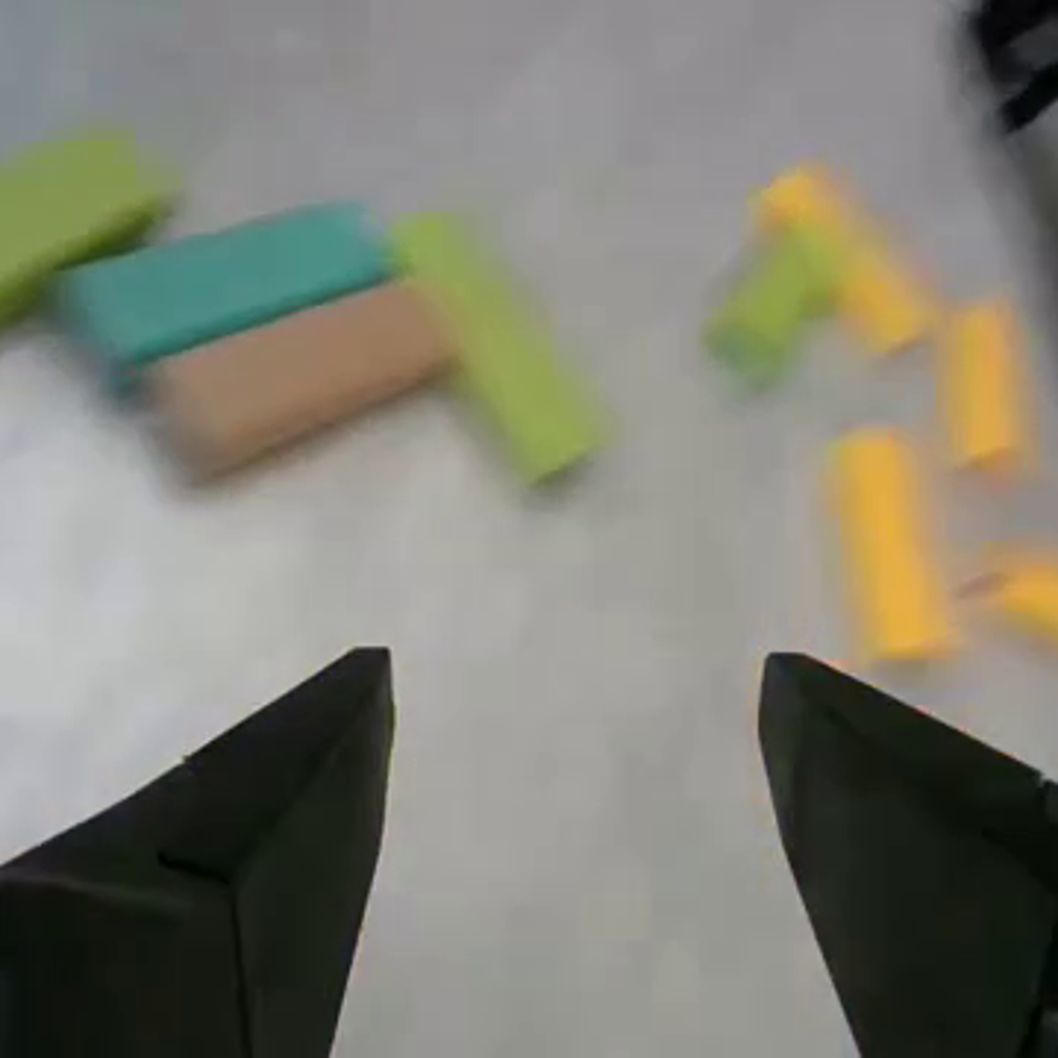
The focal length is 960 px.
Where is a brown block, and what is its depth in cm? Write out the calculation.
Pixel: (292, 377)
Edges: (280, 321), (319, 429)
Apparent size = √((319 − 280)² + (429 − 321)²) = 115 px
Actual size ≈ 2.6 cm
Distance = focal length × actual size / apparent size = 960 × 2.6 / 115 = 21.7 cm
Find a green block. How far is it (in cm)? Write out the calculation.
Pixel: (533, 398)
Edges: (409, 214), (575, 464)
Apparent size = √((575 − 409)² + (464 − 214)²) = 300 px
Actual size ≈ 7.9 cm
Distance = focal length × actual size / apparent size = 960 × 7.9 / 300 = 25.3 cm
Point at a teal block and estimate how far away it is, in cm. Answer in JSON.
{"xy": [201, 289], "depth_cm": 20.9}
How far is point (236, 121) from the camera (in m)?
0.253
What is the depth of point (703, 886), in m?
0.228
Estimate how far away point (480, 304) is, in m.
0.249
